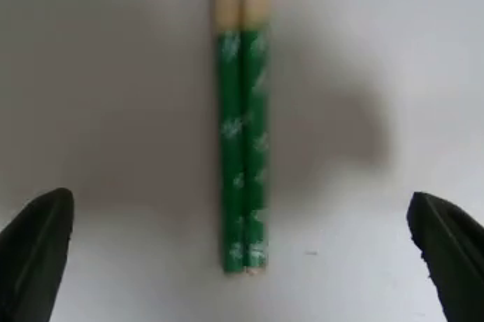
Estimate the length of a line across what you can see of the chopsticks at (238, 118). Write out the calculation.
Real size ≈ 1.6 cm
Endpoints: (219, 119), (268, 117)
Size in pixels = sqrt((268 - 219)^2 + (119 - 117)^2) = 49 px
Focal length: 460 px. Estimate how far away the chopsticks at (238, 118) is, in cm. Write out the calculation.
Depth = focal length * real size / size in pixels = 460 * 1.6 / 49 = 15.0 cm
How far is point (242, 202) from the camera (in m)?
0.161
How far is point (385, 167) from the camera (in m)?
0.165
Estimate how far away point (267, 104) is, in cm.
15.3
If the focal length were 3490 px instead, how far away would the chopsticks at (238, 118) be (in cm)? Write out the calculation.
Depth = focal length * real size / size in pixels = 3490 * 1.6 / 49 = 114.0 cm
